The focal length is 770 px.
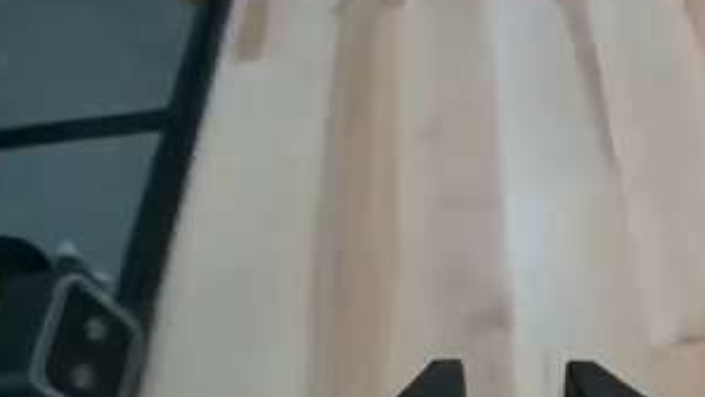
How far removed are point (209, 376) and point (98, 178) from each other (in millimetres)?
1492

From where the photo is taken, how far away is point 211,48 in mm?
420

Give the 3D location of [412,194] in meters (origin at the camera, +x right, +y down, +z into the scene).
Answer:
(0.026, -0.001, 0.317)

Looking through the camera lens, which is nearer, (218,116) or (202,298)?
(202,298)

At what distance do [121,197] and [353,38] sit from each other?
4.362 ft

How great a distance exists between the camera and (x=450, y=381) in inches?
3.73

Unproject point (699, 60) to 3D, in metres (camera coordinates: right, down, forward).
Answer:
(0.150, -0.060, 0.324)

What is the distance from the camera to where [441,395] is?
9.0cm

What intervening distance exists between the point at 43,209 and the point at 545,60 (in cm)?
151.9

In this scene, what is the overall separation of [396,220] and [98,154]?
1.548 metres

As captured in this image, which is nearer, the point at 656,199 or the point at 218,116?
the point at 656,199

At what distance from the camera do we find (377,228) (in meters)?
0.311

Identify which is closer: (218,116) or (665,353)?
(665,353)

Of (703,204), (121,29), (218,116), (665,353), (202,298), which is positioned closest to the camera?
(665,353)

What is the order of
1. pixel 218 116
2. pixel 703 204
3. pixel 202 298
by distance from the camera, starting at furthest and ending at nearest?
pixel 218 116, pixel 202 298, pixel 703 204

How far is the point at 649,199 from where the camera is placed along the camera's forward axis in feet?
0.931

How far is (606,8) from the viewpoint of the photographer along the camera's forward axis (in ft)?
1.186

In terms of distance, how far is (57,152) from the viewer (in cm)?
179.8

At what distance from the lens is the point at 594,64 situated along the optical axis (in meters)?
0.339

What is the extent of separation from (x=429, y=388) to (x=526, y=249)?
200 millimetres

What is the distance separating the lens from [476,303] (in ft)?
0.904

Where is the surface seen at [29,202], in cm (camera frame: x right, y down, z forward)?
(-66.4, 1.3, 171.5)

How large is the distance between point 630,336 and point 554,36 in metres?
0.163
